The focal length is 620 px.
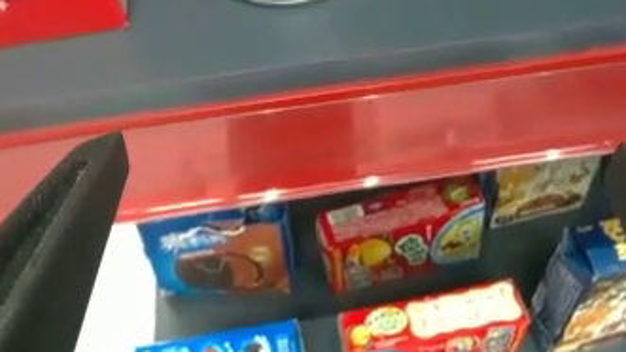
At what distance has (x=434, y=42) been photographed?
220 millimetres

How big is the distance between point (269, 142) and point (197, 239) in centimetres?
33.4

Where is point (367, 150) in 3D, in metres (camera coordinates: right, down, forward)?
(0.020, -0.009, 0.226)

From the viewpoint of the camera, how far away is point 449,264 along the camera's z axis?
585 mm

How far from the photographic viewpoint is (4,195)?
21.9cm

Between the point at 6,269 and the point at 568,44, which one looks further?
the point at 568,44

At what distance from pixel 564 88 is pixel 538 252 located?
40.0cm

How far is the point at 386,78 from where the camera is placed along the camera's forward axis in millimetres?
221

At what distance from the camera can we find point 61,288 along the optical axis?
96 millimetres

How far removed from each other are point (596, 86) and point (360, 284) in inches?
14.99

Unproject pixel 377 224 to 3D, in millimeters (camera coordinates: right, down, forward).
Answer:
(55, 41, 526)

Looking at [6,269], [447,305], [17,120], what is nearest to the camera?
[6,269]

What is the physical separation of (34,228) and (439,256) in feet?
1.662

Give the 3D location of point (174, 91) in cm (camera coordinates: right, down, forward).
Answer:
(-4.8, -2.9, 21.7)

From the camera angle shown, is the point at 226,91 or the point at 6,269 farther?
the point at 226,91

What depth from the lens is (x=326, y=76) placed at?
0.722 ft

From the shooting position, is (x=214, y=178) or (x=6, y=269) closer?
(x=6, y=269)

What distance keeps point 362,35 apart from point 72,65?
0.343ft

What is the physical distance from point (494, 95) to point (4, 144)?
0.171 m

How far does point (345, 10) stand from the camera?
0.233m

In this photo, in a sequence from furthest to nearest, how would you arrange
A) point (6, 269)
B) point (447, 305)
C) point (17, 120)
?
1. point (447, 305)
2. point (17, 120)
3. point (6, 269)

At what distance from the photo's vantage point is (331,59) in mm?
218

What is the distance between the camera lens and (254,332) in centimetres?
47.9
